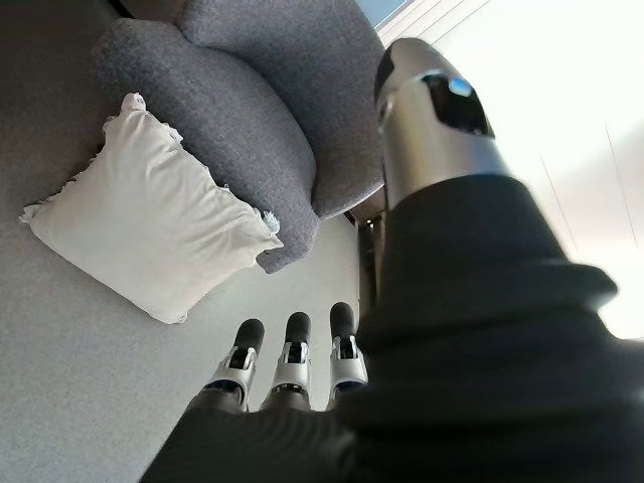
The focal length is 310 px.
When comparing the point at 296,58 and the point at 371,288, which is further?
the point at 371,288

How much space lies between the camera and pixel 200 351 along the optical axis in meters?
0.89

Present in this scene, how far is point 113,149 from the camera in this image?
579 millimetres

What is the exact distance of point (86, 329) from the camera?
0.69m

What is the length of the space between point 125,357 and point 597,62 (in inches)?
98.04

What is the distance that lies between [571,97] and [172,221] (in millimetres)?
2245

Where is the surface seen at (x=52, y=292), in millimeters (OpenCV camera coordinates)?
(-576, 99, 674)

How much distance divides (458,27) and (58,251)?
204.1 centimetres

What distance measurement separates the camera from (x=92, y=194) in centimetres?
60.7

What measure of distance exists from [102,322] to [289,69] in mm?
994

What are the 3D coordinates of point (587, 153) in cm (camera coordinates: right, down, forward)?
(170.6, -59.5, 197.1)

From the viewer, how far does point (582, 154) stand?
6.502 feet

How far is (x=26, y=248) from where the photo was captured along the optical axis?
670 millimetres

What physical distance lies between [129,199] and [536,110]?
222.1cm

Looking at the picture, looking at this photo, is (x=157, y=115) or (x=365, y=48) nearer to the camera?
(x=157, y=115)

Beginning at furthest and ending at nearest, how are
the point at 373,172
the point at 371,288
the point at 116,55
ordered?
the point at 371,288 > the point at 373,172 > the point at 116,55

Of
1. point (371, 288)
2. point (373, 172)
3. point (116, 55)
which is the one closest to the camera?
point (116, 55)

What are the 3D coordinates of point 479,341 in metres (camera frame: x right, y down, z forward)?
(0.023, 0.014, 0.045)

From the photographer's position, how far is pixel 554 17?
156.1 centimetres

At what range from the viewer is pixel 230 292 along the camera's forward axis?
3.562 feet

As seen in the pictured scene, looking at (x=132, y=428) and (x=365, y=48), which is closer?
(x=132, y=428)

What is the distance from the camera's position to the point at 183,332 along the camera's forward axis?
0.88 meters

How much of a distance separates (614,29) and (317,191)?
1855 mm
